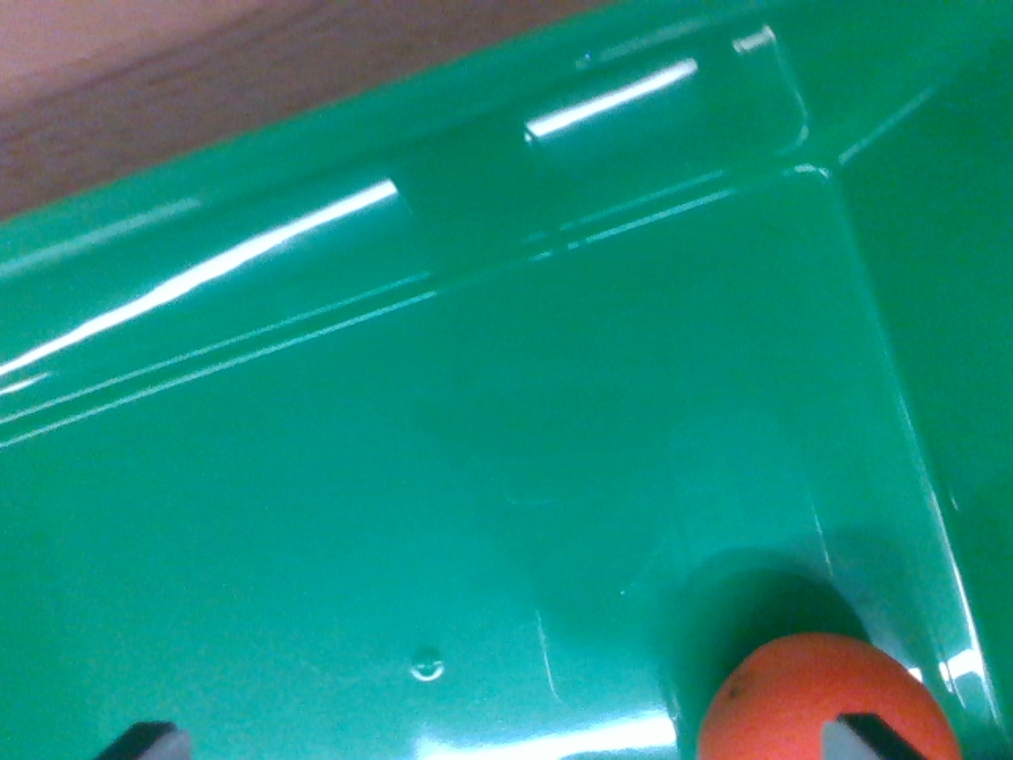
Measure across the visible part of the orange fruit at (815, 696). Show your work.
Physical span ≈ 5.9 cm
Endpoints: (714, 696), (931, 696)
Apparent span = 931 - 714 = 217 px
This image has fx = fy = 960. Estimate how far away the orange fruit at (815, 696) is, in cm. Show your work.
Depth = focal length × physical span / apparent span = 960 × 5.9 / 217 = 26.1 cm
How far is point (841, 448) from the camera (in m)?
0.311
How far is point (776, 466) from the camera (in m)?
0.312
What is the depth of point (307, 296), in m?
0.289
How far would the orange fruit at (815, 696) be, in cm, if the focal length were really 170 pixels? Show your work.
Depth = focal length × physical span / apparent span = 170 × 5.9 / 217 = 4.6 cm
